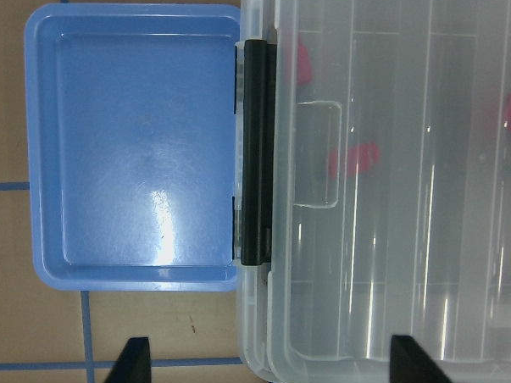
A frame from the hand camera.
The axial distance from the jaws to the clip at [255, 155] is 16.0 cm.
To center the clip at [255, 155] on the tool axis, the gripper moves 0.2 cm left and 7.6 cm up.
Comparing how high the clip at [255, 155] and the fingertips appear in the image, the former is higher.
